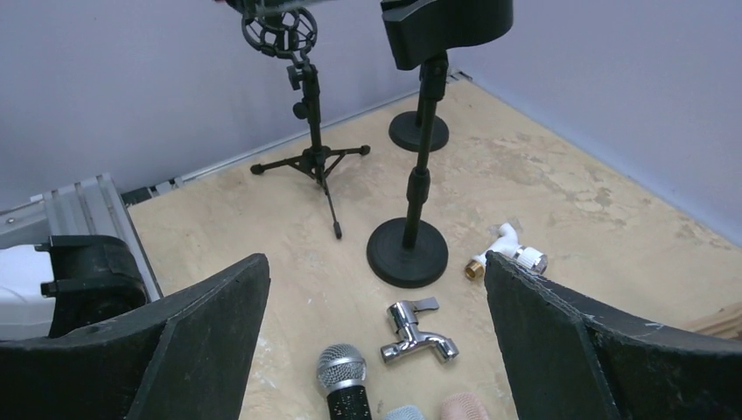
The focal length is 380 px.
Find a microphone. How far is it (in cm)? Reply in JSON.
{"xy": [341, 363], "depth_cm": 36.9}
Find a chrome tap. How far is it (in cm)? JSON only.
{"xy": [402, 311], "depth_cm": 43.2}
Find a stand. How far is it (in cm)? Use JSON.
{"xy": [292, 44], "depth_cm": 48.8}
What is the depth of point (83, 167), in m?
0.549
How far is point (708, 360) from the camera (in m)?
0.051
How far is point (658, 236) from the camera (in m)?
0.563
